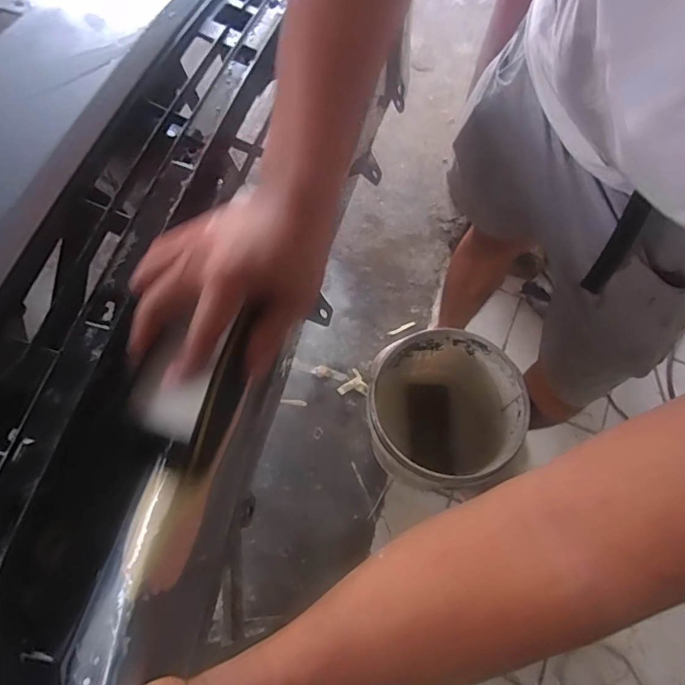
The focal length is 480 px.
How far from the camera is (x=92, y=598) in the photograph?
0.316 meters

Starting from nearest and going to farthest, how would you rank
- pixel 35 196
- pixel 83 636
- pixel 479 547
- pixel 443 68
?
1. pixel 479 547
2. pixel 83 636
3. pixel 35 196
4. pixel 443 68

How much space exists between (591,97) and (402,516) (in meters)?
0.969

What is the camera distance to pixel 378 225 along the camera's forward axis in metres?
1.498

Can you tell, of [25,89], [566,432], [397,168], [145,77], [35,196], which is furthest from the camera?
[397,168]

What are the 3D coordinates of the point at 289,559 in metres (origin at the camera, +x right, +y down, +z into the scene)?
(-0.120, 0.505, 1.102)

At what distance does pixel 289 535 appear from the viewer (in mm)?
1124

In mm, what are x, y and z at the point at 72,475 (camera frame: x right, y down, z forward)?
(-184, 91, 333)

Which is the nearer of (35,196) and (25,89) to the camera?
(35,196)

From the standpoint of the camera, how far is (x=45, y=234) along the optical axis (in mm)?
391

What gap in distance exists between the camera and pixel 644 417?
0.784 ft

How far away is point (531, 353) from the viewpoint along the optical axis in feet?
4.378

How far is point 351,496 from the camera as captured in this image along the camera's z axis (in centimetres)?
117.0

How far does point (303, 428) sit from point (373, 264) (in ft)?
1.756

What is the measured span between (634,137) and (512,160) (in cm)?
40.4

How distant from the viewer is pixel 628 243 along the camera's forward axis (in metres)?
0.524

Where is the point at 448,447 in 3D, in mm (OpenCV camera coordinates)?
(247, 243, 1094)

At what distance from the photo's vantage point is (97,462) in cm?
33.6

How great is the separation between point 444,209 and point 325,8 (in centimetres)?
131.4

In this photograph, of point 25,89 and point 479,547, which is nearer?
point 479,547

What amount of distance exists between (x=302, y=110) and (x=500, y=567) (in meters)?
0.299

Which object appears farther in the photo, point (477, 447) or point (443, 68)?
point (443, 68)

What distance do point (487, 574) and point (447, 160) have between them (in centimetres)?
162.3
